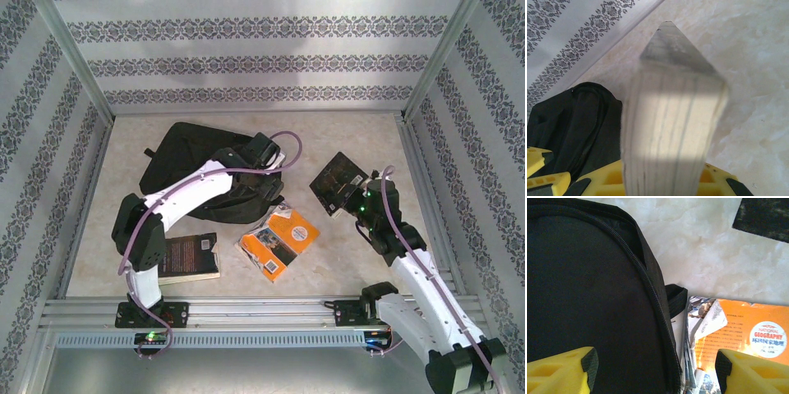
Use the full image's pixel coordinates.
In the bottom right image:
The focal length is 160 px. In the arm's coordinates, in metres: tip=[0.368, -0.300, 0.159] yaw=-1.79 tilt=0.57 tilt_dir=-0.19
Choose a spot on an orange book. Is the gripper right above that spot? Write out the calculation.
Orange book: at (739, 332)
Where the gripper would land: (658, 331)
Error right in the picture ~ 0.116 m
Error up in the picture ~ -0.001 m
Picture right, in the arm's axes = (cos(yaw), sin(yaw)) = (cos(-1.79), sin(-1.79)) = (-0.217, -0.976)
Picture up, in the arm's axes = (-sin(yaw), cos(yaw)) = (0.976, -0.217)
Move = error right * picture right + error up * picture up = 0.116 * (-0.217, -0.976) + (-0.001) * (0.976, -0.217) = (-0.026, -0.113) m
Goal = tip + move = (0.368, -0.300) + (-0.026, -0.113) = (0.342, -0.413) m
Distance to move = sqrt((-0.026)**2 + (-0.113)**2) = 0.116 m
Lined up (within 0.02 m)? 0.116 >= 0.02, so no
